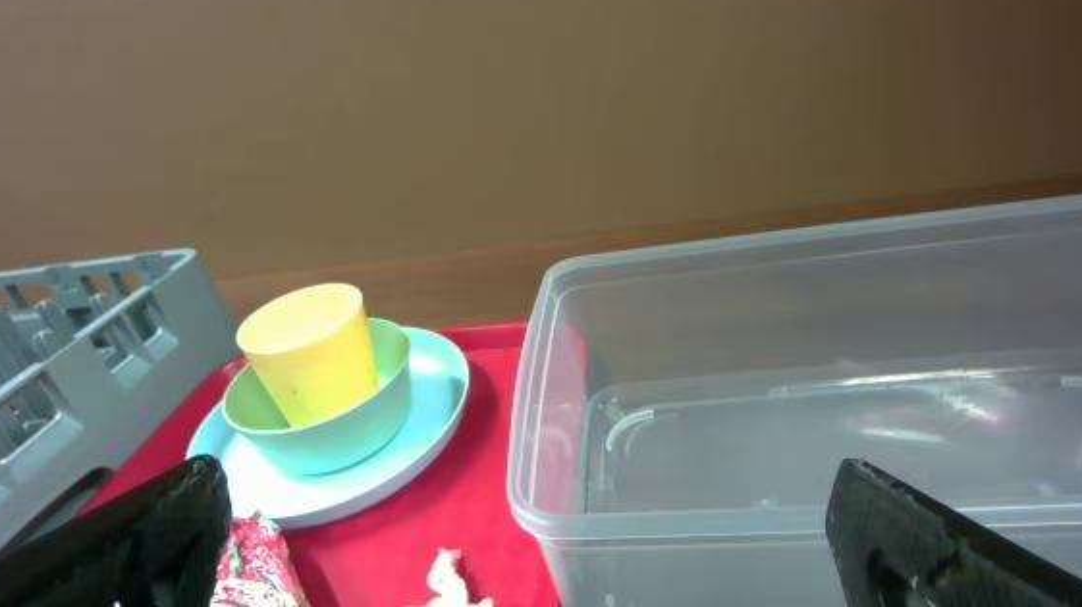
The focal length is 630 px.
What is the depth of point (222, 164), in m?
0.650
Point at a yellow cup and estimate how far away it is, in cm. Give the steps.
Pixel: (305, 338)
Edges: (262, 378), (367, 326)
Size in pixels = sqrt((367 - 262)^2 + (378 - 326)^2) = 117 px
True size: about 6.4 cm
Distance from the camera = focal length * true size / size in pixels = 630 * 6.4 / 117 = 34.5 cm
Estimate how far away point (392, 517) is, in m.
0.336
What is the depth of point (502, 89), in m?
0.577
